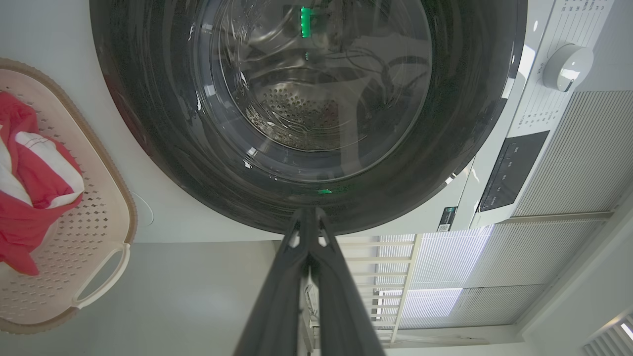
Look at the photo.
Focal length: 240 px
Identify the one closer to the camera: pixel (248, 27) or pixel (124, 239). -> Pixel (248, 27).
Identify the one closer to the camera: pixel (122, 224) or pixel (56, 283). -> Pixel (56, 283).
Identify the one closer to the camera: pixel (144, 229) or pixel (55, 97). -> Pixel (55, 97).
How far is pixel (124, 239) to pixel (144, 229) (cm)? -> 7.0 cm.
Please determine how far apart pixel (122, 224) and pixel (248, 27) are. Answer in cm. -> 39.3 cm.
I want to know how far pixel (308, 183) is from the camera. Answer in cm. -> 42.5 cm.
